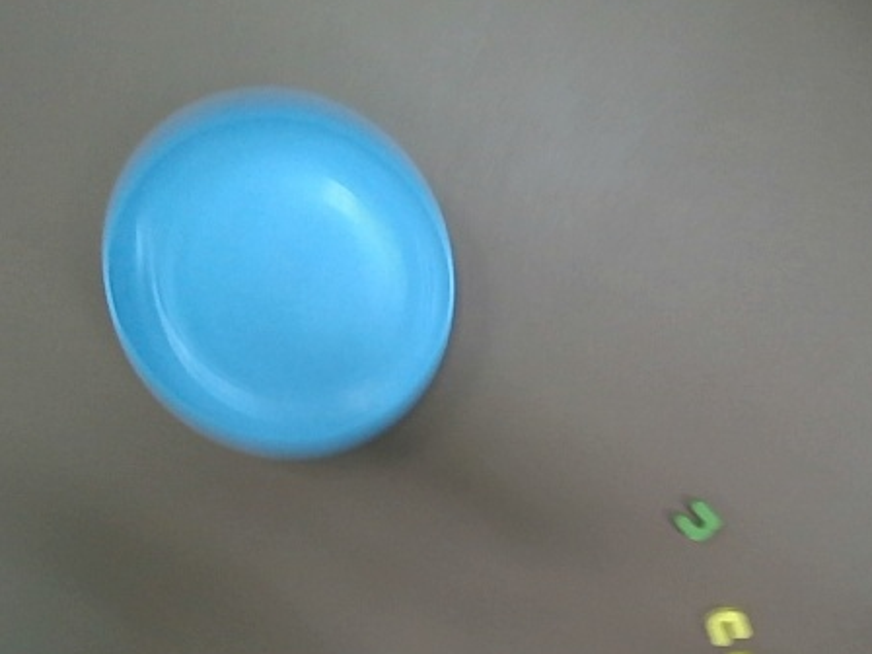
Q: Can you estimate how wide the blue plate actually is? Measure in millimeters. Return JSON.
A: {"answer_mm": 198}
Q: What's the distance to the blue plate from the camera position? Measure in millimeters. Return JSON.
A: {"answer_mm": 449}
